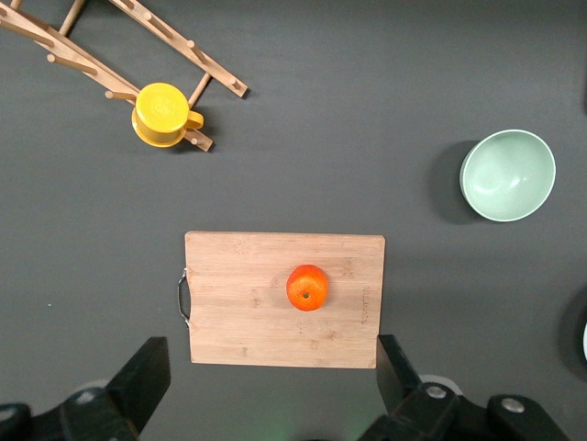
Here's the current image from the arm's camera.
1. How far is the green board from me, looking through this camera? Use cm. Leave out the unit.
Not found
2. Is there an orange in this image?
Yes
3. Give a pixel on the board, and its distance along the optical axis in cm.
(238, 294), 61.3 cm
